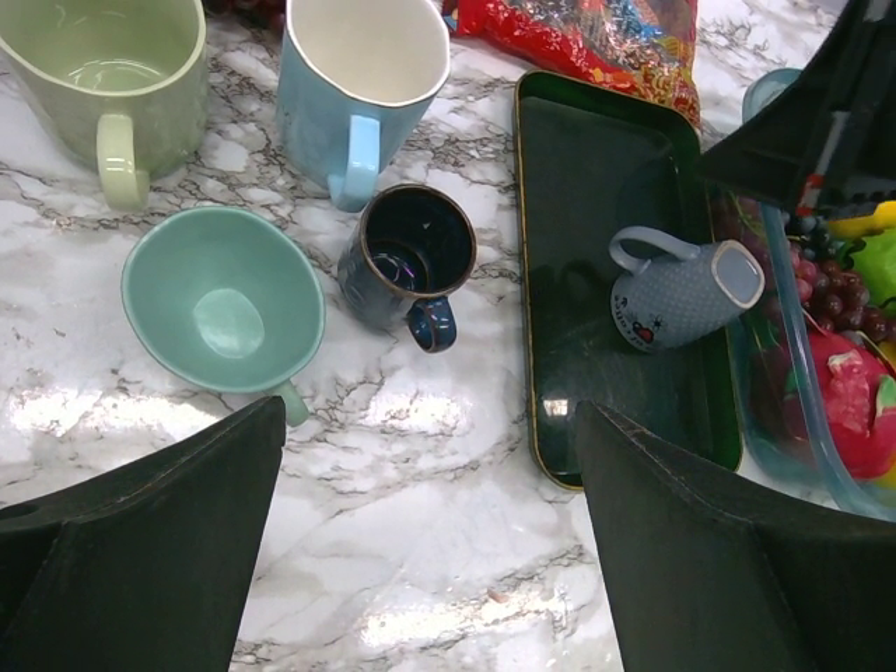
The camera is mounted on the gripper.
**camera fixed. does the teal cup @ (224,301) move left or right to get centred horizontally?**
right

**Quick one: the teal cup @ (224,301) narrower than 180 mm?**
yes

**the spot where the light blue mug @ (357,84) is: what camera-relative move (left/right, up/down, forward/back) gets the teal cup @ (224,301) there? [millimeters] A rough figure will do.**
right by 84, up by 105, back by 43

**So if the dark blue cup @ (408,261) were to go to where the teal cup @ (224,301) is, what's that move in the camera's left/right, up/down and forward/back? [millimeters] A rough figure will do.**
left by 103, down by 28, back by 35

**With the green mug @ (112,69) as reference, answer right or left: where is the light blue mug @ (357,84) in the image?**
right

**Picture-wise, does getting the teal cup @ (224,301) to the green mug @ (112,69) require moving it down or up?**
up

